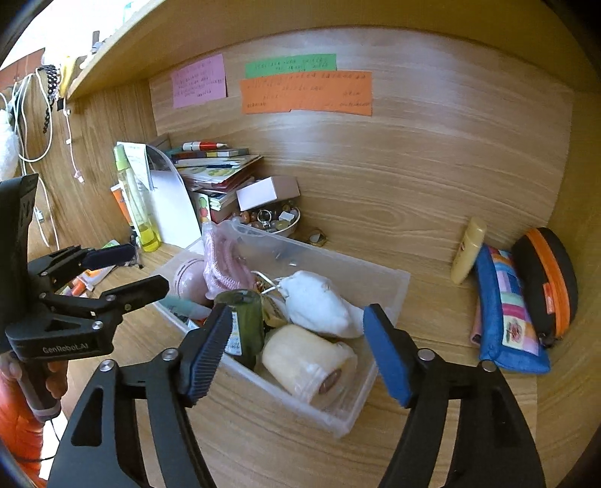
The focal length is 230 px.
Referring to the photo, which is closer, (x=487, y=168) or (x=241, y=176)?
(x=487, y=168)

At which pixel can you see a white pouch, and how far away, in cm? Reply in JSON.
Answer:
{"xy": [319, 301], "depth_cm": 19.3}

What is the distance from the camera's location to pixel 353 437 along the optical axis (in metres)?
0.155

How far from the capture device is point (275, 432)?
164 mm

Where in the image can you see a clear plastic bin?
(391, 286)

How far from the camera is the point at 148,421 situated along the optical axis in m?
0.154

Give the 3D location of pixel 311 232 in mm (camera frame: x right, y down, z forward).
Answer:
(19, -20, 407)

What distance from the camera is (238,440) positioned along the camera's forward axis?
0.507 ft

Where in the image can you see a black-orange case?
(549, 282)

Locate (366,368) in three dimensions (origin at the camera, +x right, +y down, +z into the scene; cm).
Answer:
(7.0, 13.1, 21.4)

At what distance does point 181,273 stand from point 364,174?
283 millimetres

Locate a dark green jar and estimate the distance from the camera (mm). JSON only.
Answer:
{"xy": [244, 320], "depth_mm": 176}

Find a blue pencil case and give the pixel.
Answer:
(508, 312)

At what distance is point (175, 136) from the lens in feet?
1.388

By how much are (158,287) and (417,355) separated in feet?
0.528

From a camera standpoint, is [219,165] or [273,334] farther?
[219,165]

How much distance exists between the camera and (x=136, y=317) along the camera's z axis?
0.270 metres

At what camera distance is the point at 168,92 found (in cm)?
35.8

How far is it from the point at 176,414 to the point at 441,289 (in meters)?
0.351

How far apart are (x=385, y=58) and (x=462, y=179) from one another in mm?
193

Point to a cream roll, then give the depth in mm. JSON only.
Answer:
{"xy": [308, 361], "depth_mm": 165}

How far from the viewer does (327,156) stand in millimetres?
334

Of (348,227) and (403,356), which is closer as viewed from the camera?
(403,356)
